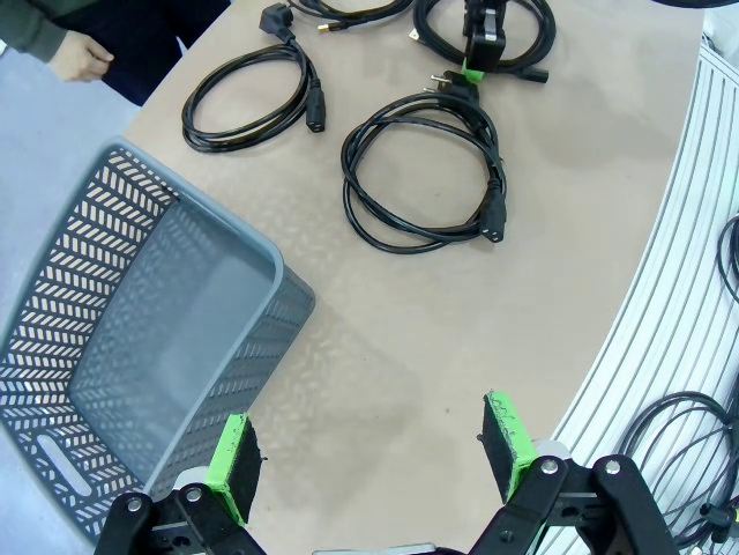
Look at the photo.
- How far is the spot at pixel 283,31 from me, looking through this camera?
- Around 41.7cm.
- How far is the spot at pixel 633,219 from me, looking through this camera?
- Around 35.7cm.
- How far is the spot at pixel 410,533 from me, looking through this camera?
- Around 33.7cm.
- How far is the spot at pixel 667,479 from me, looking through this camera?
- Around 42.9cm.
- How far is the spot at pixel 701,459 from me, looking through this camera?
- Around 42.5cm.
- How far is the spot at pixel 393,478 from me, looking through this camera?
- Around 34.8cm.
